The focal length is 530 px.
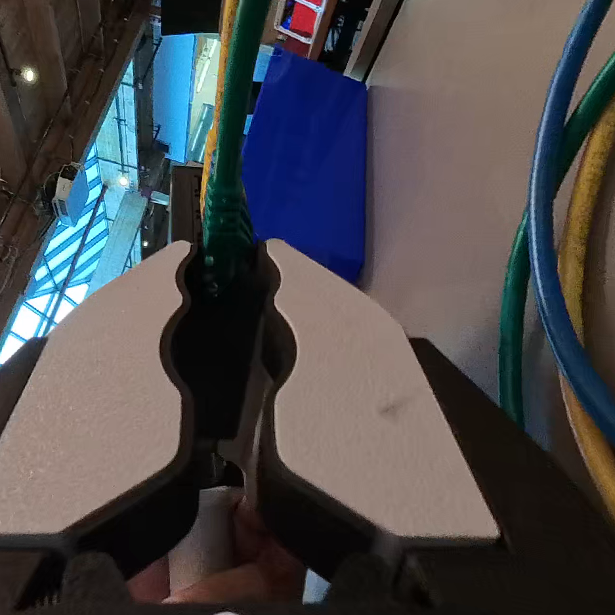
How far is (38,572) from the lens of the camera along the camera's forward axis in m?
0.058

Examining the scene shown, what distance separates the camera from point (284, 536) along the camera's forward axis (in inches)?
3.10

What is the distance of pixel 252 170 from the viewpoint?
38.0 centimetres

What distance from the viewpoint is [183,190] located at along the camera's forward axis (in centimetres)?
17.9

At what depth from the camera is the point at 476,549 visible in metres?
0.068

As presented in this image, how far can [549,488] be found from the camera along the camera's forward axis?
3.02 inches

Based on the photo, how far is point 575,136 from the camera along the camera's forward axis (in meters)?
0.156

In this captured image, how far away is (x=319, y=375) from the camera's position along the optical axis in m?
0.088

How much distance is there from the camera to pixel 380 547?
2.66 inches
